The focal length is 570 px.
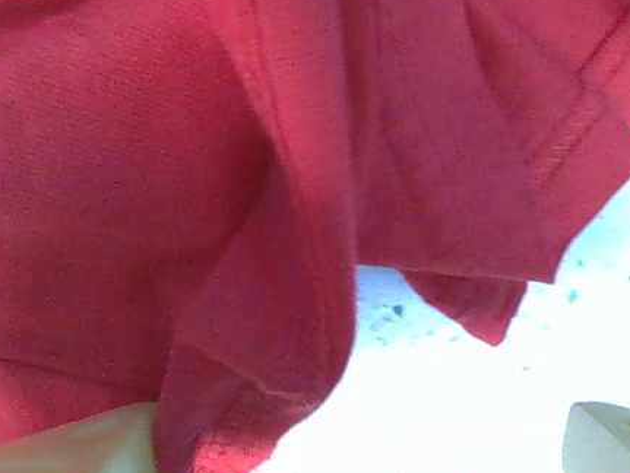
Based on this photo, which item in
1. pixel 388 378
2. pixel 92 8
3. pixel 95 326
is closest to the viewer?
pixel 92 8

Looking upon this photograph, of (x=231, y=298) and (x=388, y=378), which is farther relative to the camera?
(x=388, y=378)

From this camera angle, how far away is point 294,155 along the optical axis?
0.274 feet

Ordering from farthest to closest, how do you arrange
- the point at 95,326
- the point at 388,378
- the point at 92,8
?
1. the point at 388,378
2. the point at 95,326
3. the point at 92,8

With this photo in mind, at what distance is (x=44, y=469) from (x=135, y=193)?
4.2 cm

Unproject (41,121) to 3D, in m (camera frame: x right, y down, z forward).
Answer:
(-0.041, -0.017, 0.089)

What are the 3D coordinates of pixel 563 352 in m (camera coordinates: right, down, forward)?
(0.063, 0.029, 0.141)

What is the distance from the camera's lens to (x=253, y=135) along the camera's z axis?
0.097 metres

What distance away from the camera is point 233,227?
101 mm

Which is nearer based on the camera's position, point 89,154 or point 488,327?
point 89,154

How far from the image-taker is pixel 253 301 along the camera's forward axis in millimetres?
93

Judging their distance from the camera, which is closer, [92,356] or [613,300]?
[92,356]

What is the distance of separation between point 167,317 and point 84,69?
4.4 cm

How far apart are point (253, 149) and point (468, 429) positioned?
0.297ft

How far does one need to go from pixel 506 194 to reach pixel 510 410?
67 mm

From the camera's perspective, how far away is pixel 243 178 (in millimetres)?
99

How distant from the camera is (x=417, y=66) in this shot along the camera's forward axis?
0.092 metres

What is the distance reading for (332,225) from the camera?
88mm

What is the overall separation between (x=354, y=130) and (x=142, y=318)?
0.169 ft

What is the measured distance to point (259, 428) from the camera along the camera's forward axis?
10.5 cm

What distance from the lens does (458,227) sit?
0.326ft

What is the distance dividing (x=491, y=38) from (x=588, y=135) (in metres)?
0.028

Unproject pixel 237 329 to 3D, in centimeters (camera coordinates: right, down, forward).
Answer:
(-1.2, 1.5, 9.2)
